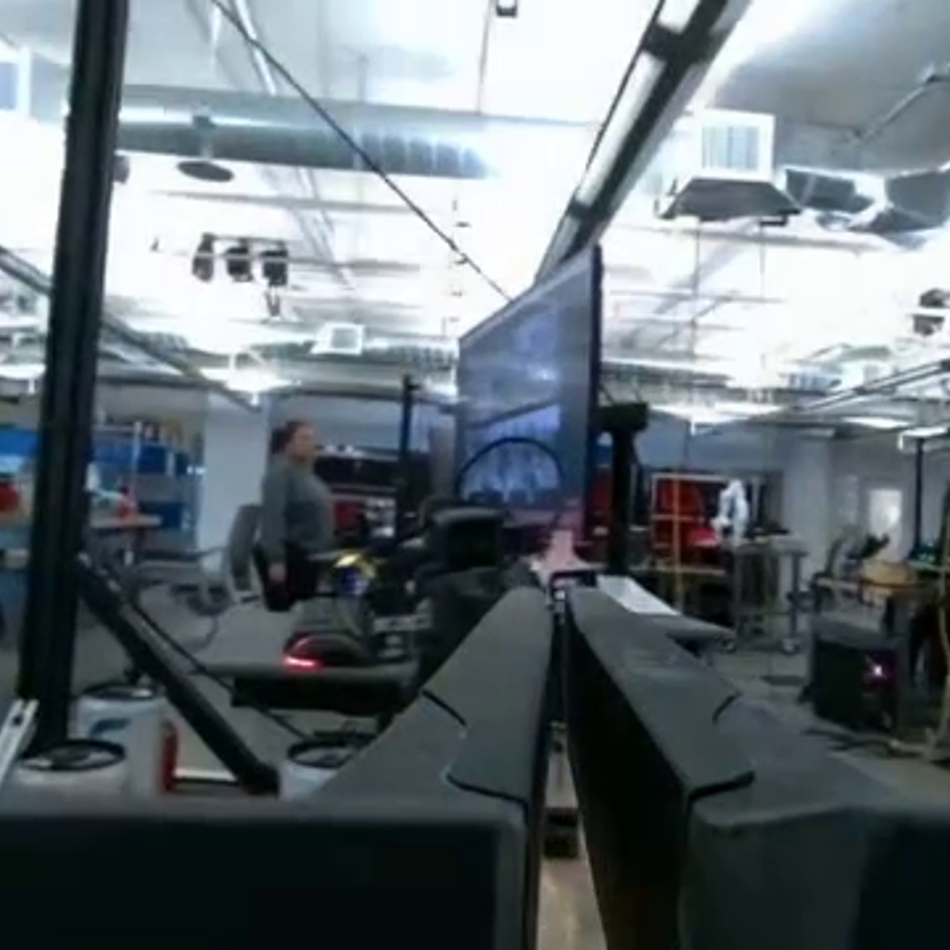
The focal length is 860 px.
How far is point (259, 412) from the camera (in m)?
5.16
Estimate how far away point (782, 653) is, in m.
5.29
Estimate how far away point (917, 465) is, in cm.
525.6
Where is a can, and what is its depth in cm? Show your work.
Position in the image: (80, 769)
Opposite edges: (14, 767), (125, 767)
Size in the image = 125 - 14 = 111 px
Real size ≈ 5.5 cm
Depth = focal length · real size / size in the image = 860 · 5.5 / 111 = 42.6 cm
